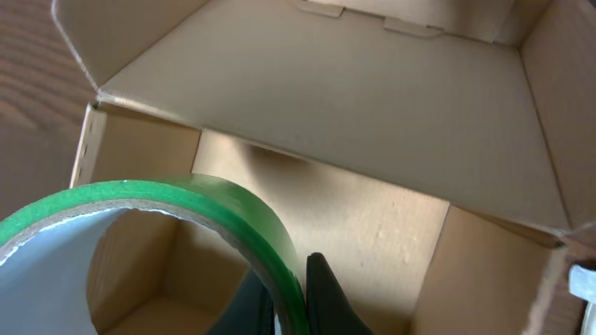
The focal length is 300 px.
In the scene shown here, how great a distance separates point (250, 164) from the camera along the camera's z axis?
0.731ft

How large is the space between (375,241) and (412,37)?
0.442ft

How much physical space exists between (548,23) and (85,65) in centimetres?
23.0

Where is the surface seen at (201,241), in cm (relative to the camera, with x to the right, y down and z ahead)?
(-7.1, 5.7, 23.0)

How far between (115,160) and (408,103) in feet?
0.47

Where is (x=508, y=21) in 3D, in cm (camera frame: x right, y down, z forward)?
(12.7, -8.6, 17.8)

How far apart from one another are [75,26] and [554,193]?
195 mm

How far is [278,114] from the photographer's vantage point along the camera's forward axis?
0.423 ft

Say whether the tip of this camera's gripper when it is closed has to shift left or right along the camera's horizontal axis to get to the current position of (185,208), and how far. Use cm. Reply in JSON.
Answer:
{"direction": "left", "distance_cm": 2.6}

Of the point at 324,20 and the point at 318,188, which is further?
the point at 318,188

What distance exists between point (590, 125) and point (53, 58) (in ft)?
1.13

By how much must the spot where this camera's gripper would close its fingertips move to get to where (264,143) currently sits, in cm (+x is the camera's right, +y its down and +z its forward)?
(-1.2, -4.4, 2.5)

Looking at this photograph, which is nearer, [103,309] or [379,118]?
[379,118]

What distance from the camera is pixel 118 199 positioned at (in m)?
0.07

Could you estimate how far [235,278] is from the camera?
0.23 meters

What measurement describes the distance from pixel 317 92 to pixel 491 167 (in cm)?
8.0

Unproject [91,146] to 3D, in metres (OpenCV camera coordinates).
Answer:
(-0.090, -0.009, 0.133)

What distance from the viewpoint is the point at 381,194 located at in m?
0.21

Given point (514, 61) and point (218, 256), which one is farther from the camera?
point (218, 256)

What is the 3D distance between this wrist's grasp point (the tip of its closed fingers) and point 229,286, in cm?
15.2

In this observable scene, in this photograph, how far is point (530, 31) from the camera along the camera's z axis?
0.582 feet

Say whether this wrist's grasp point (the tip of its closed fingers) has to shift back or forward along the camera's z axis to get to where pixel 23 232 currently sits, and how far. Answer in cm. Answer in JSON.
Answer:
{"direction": "back", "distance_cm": 2.4}

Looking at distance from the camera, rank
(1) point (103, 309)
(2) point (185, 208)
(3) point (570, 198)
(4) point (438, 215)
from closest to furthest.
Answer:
(2) point (185, 208) < (3) point (570, 198) < (1) point (103, 309) < (4) point (438, 215)

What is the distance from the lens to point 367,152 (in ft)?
0.40

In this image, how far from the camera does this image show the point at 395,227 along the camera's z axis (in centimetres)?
20.9

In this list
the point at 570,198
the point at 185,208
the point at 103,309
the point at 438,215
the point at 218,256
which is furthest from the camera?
the point at 218,256

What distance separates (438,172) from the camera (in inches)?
4.62
